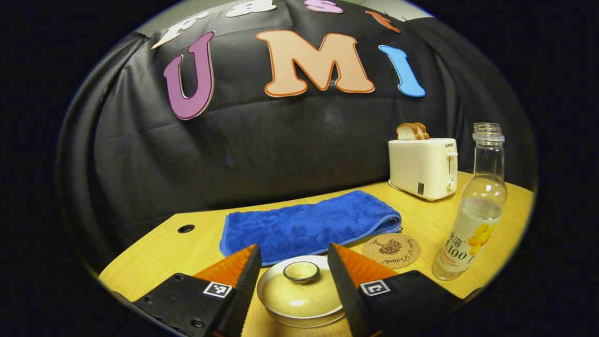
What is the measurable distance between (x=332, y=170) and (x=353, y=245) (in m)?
0.29

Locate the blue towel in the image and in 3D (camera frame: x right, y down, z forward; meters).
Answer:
(309, 225), at (0.018, 0.107, 0.254)

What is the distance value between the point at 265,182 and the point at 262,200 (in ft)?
0.22

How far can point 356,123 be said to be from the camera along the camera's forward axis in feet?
1.44

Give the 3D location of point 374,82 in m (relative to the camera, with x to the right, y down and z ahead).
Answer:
(0.243, -0.317, 0.413)

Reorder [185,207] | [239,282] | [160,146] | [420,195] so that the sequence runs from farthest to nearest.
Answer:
[185,207]
[160,146]
[420,195]
[239,282]

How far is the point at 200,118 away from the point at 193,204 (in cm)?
31.9

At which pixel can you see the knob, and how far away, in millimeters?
(301,271), 120 millimeters

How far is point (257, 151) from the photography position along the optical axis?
435mm

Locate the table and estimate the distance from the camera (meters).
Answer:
(171,251), 0.209 meters

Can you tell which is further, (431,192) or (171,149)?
(171,149)

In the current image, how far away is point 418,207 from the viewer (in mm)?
291

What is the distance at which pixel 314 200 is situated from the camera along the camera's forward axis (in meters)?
0.46

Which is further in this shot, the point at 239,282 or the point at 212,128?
the point at 212,128

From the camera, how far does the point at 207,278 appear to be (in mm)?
67

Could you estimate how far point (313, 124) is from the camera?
0.43 m

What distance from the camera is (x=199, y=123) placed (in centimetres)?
39.4

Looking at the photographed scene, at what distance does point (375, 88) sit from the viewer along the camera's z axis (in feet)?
1.37

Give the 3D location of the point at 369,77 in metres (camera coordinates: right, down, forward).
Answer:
(0.225, -0.331, 0.408)

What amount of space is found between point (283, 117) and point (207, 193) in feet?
1.16
